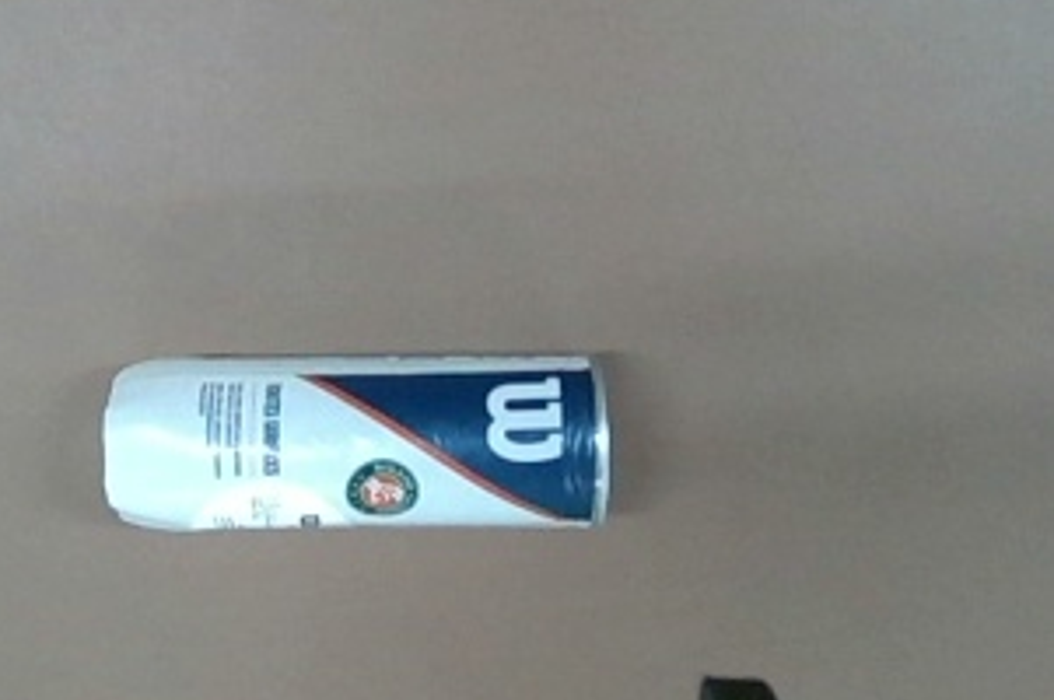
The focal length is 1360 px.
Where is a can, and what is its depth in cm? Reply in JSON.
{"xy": [358, 446], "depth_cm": 56.0}
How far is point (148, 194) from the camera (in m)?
0.62
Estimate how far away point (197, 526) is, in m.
0.58
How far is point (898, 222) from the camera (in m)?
0.62
